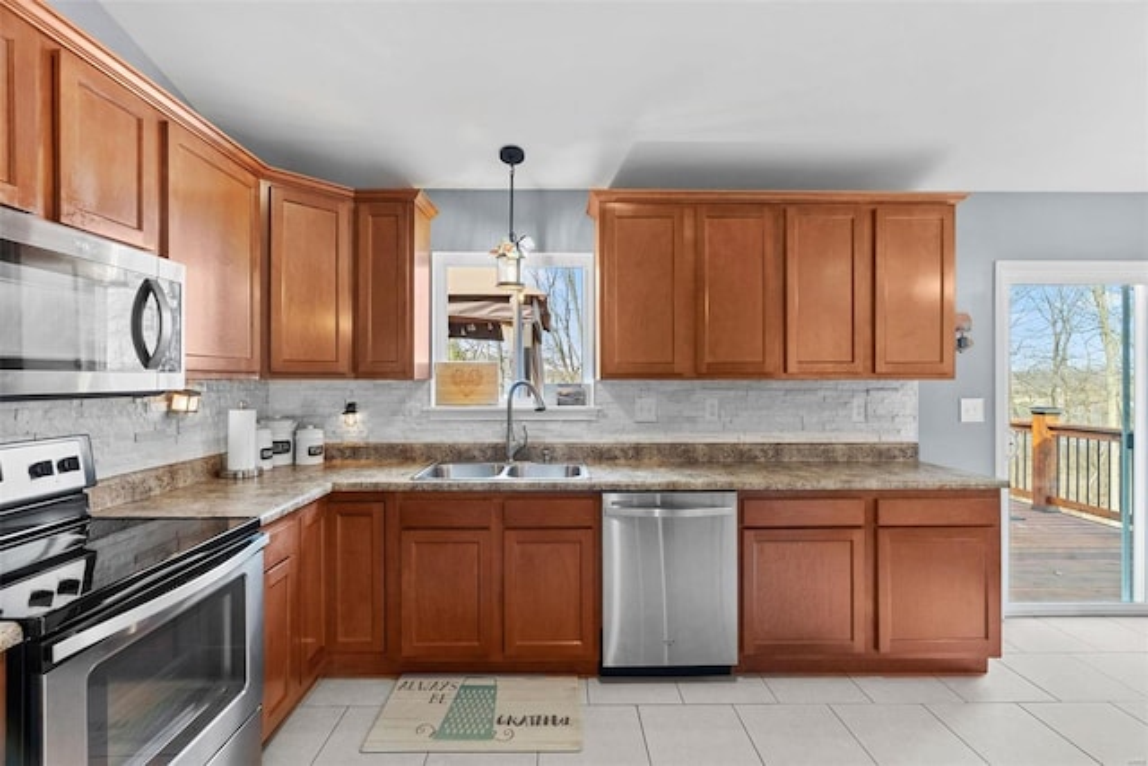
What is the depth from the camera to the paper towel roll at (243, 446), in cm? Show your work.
Opposite edges: (243, 408), (241, 476)
True span across the view ≈ 30.7 cm
Apparent span = √((243 - 241)² + (476 - 408)²) = 68 px
Focal length ≈ 620 px
Distance = focal length · true span / apparent span = 620 · 30.7 / 68 = 279.9 cm
